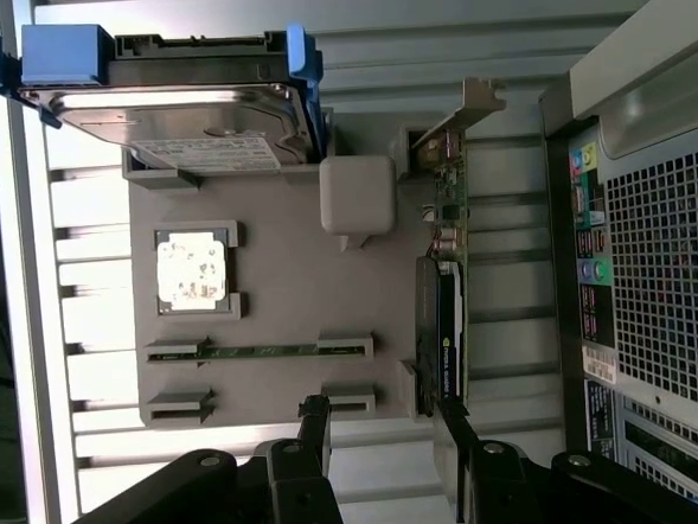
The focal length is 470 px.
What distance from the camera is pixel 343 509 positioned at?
32.1 centimetres

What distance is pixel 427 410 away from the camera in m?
0.273

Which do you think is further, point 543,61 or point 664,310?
point 543,61

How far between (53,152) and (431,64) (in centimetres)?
26.9

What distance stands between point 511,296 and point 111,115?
0.260 m

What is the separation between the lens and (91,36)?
0.163 metres

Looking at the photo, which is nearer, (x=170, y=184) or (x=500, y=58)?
(x=170, y=184)

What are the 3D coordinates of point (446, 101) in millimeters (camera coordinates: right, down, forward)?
(68, -111, 324)

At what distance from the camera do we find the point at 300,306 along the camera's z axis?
12.52 inches

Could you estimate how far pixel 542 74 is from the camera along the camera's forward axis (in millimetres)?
324

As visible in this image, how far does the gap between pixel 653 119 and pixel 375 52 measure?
7.17 inches

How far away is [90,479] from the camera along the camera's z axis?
12.81 inches

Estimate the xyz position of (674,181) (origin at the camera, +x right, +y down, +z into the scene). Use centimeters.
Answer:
(14.7, -3.6, 20.7)

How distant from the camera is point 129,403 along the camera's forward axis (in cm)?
32.5

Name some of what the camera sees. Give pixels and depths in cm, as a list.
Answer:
- slim green memory stick (263,352): 30.0 cm
- gray tray (287,218): 31.8 cm
- hard drive (180,116): 18.7 cm
- square silver processor chip (192,270): 30.2 cm

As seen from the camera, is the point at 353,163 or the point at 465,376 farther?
the point at 465,376

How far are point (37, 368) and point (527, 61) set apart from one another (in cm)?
40.4

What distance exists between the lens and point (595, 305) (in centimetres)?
28.3
